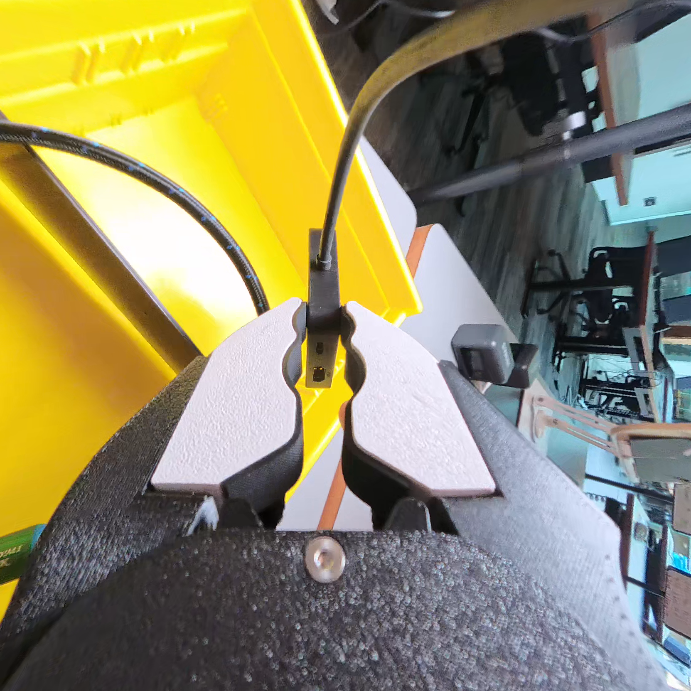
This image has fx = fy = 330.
depth at the switch at 323,315 (inches)	5.0
the thin black lead at 338,185 depth (from camera) (inches)	4.1
extra depth of the spot at pixel 612,430 over the spot at pixel 172,352 (inches)	15.7
camera depth of the yellow bin at 121,56 (inches)	5.3
depth to the spot at pixel 5,462 (inches)	6.5
